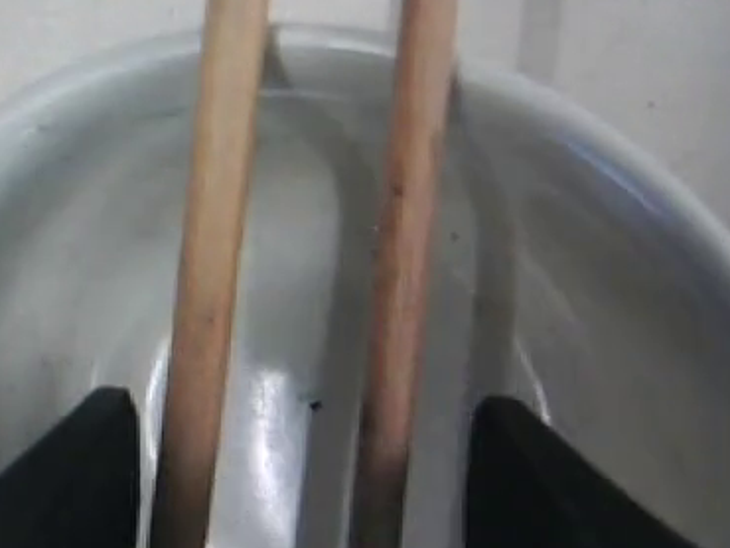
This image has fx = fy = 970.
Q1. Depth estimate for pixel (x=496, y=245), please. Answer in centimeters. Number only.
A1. 15.6

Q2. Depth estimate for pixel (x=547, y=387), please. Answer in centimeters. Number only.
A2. 16.3

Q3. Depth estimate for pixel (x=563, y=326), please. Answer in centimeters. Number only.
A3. 15.7

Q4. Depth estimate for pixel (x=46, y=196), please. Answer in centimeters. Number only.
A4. 13.1

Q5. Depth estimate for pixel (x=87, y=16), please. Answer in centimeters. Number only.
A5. 16.7

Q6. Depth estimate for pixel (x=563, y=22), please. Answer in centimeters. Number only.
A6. 15.7

